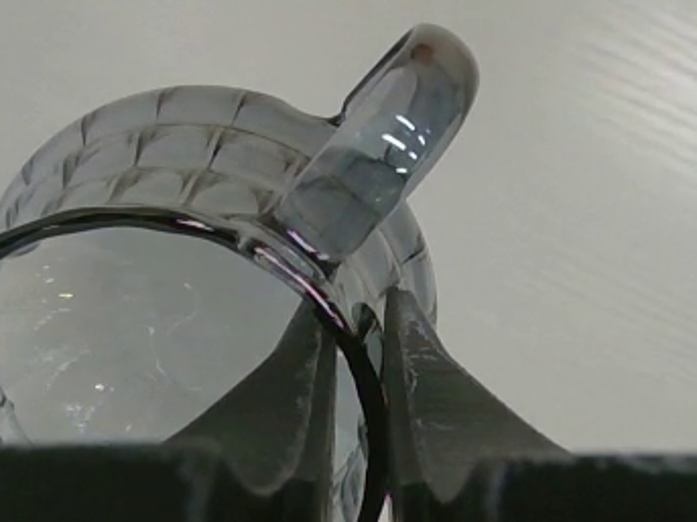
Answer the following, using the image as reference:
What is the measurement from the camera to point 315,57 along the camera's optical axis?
303mm

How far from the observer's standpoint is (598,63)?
0.29 metres

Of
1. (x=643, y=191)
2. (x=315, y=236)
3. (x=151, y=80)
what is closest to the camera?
(x=315, y=236)

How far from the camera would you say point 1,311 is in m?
0.16

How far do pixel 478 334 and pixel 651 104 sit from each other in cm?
10.7

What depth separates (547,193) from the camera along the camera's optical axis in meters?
0.29

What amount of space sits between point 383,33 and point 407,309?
19.4 centimetres

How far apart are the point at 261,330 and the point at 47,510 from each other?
0.416 feet

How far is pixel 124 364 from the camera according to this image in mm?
165

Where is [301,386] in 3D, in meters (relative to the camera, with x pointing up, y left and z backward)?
(-0.015, 0.006, -0.099)

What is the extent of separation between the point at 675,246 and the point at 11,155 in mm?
260

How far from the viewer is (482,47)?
295mm

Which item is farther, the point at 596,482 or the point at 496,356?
the point at 496,356

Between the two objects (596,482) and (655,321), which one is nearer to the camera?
(596,482)

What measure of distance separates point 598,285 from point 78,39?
8.81 inches

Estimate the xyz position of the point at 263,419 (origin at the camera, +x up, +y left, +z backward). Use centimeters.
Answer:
(-1.7, 0.9, -8.9)

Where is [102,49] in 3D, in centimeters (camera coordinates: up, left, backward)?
(8.4, 9.7, -31.3)

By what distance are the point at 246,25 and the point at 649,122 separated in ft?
0.52

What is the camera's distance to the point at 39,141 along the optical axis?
31.7cm

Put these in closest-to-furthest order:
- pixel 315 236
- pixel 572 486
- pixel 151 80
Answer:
1. pixel 572 486
2. pixel 315 236
3. pixel 151 80

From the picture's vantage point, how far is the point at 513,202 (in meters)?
0.29

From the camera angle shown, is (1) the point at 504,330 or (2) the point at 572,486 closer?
(2) the point at 572,486

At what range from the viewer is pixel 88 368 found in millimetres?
166
